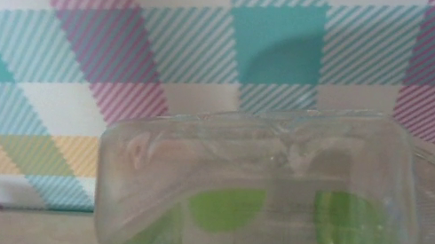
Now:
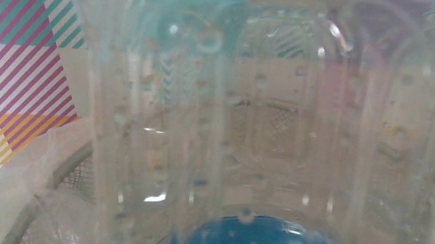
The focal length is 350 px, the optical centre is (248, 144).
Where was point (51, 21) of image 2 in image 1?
[157, 63]
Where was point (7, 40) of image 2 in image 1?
[124, 80]
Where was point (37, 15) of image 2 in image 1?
[146, 59]
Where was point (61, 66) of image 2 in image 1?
[164, 98]
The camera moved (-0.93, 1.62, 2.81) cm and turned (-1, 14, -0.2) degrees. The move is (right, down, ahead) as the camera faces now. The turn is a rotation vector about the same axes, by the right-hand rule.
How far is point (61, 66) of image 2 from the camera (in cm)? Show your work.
Match in image 1: (164, 98)
Lens distortion: small
Corrected for the turn = (164, 98) rotated by (1, -14, 0.2) degrees = (66, 87)
Shift in y = 87 - 66 = 21 px
Pixels from centre = 87 - 144 = -57 px
Depth = (focal length × move down - pixels from centre × move ahead) / shift = (350 × 1.62 - (-57) × 2.81) / 21 = (567 - (-160.17)) / 21 = 727.17 / 21 = 34.6 cm
